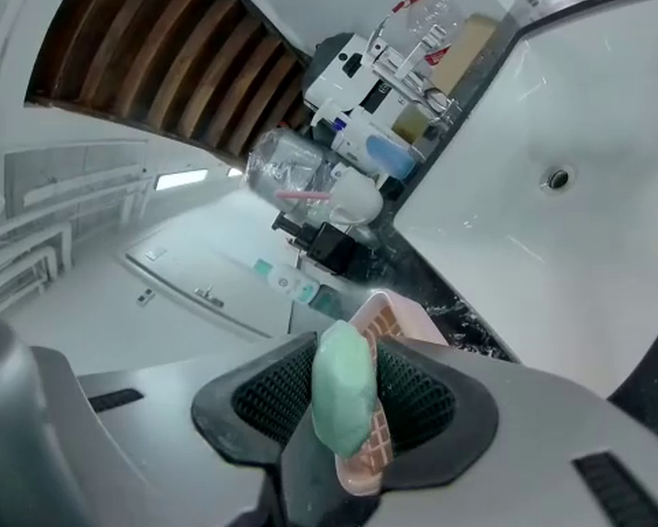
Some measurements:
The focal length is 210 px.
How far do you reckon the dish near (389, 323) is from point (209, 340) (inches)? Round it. around 79 in
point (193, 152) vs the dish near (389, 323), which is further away point (193, 152)
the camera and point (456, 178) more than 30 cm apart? no
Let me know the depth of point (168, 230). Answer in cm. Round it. around 214 cm
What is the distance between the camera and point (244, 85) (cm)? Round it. around 133 cm
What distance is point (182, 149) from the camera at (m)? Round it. around 2.10 m
